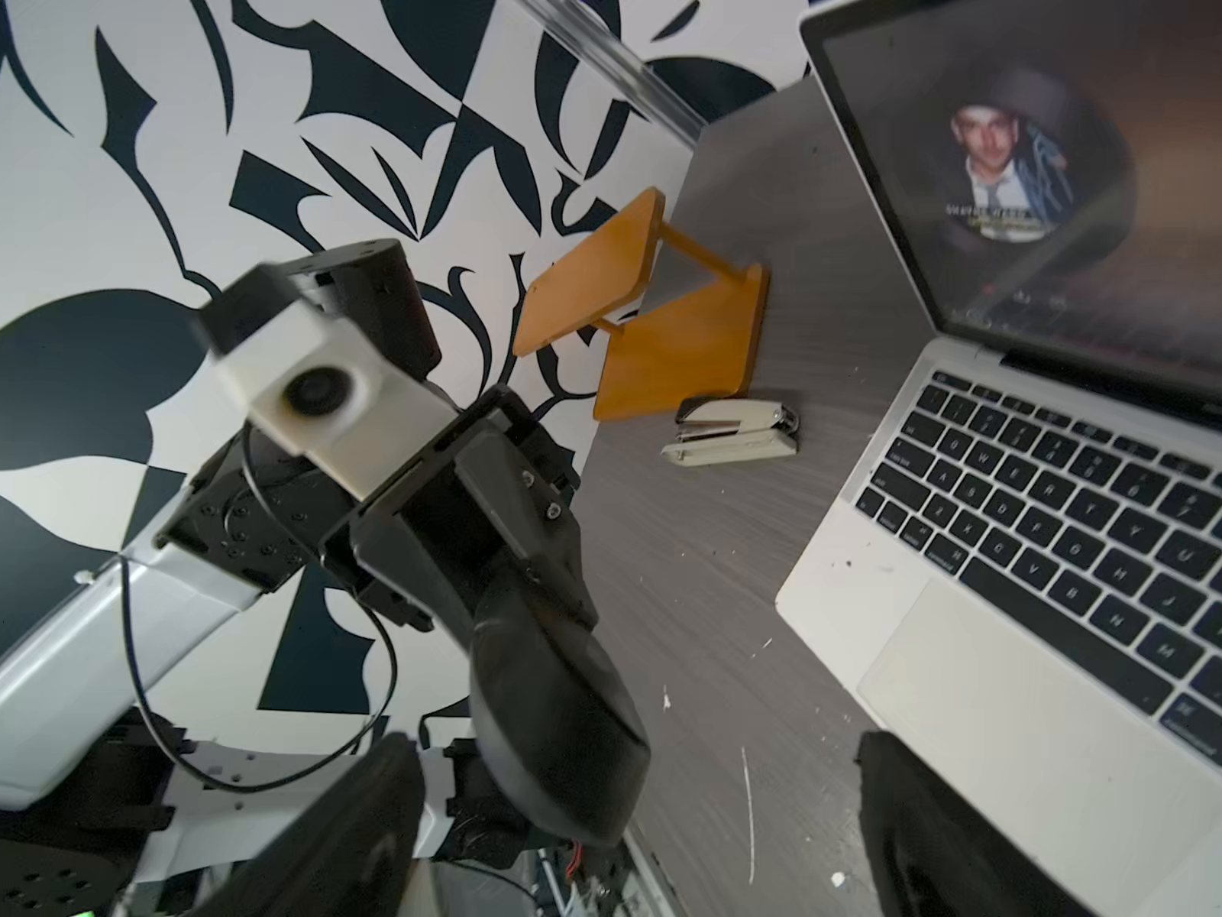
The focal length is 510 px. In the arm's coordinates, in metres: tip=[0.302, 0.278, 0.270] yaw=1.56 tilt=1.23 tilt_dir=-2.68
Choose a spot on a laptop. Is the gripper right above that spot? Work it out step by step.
Laptop: pixel (1094, 587)
Going straight down, the gripper lands at: (1105, 780)
Offset right in the picture ≈ 0.024 m (as if seen from straight overhead; perspective puts the point's pixel left of the landing spot)
Offset up in the picture ≈ 0.075 m
Picture right, in the arm's axes = (cos(yaw), sin(yaw)) = (cos(1.56), sin(1.56)) = (0.011, 1.000)
Picture up, in the arm's axes = (-sin(yaw), cos(yaw)) = (-1.000, 0.011)
Move = offset right * picture right + offset up * picture up = 0.024 * (0.011, 1.000) + 0.075 * (-1.000, 0.011) = (-0.075, 0.025) m
Goal = tip + move = (0.302, 0.278) + (-0.075, 0.025) = (0.227, 0.303) m
Length of the move = sqrt((-0.075)^2 + 0.025^2) = 0.079 m
Lined up (within 0.02 m)? 0.079 >= 0.02, so no
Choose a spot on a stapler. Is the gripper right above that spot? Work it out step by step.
Stapler: pixel (728, 428)
Going straight down, the gripper lands at: (1105, 780)
Offset right in the picture ≈ -0.180 m
Offset up in the picture ≈ 0.260 m
Picture right, in the arm's axes = (cos(yaw), sin(yaw)) = (cos(1.56), sin(1.56)) = (0.011, 1.000)
Picture up, in the arm's axes = (-sin(yaw), cos(yaw)) = (-1.000, 0.011)
Move = offset right * picture right + offset up * picture up = -0.180 * (0.011, 1.000) + 0.260 * (-1.000, 0.011) = (-0.262, -0.177) m
Goal = tip + move = (0.302, 0.278) + (-0.262, -0.177) = (0.040, 0.101) m
Length of the move = sqrt((-0.262)^2 + (-0.177)^2) = 0.316 m
Lined up (within 0.02 m)? 0.316 >= 0.02, so no
